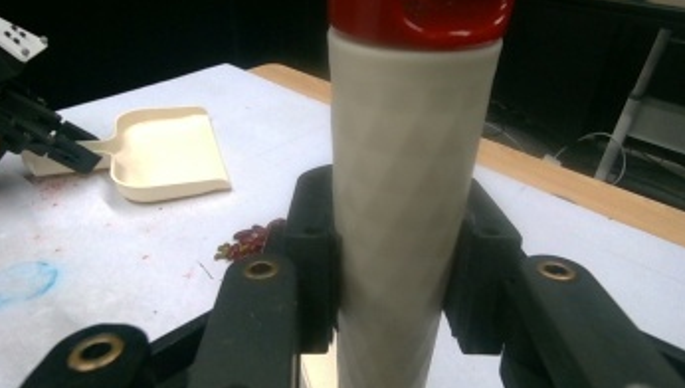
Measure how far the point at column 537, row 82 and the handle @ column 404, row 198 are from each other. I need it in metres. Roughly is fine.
1.88 m

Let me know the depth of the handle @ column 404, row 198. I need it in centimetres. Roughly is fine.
7 cm

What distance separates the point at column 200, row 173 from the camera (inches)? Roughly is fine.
17 in

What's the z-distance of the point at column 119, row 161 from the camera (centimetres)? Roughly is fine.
44 cm

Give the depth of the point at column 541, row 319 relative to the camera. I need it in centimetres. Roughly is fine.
6 cm

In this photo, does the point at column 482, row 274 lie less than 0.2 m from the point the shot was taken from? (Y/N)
Y

